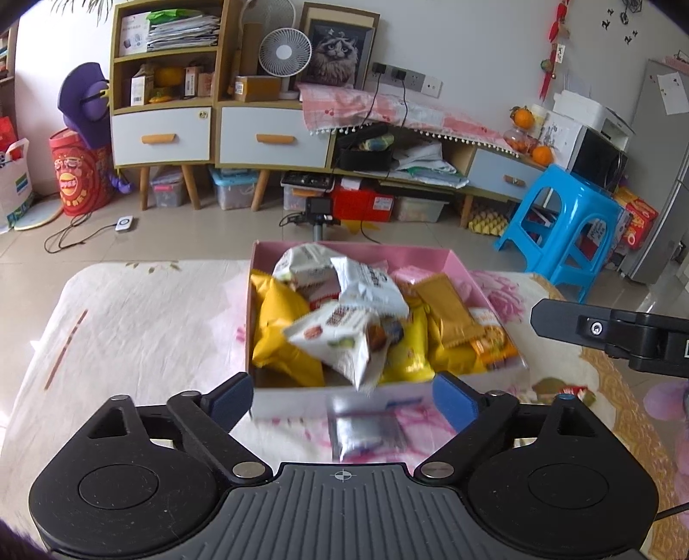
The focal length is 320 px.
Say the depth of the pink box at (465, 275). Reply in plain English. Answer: Approximately 37.0 cm.
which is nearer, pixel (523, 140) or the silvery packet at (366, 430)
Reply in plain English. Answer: The silvery packet at (366, 430) is nearer.
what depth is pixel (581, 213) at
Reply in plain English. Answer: Somewhere near 85.1 cm.
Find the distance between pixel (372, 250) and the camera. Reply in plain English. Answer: Roughly 37.9 cm.
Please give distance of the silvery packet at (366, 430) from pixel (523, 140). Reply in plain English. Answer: The distance is about 150.4 cm.
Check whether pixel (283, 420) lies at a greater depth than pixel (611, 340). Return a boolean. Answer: True
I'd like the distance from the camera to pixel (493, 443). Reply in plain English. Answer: The depth is 7.2 cm.
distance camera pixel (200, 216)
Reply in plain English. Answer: Looks like 103.3 cm.
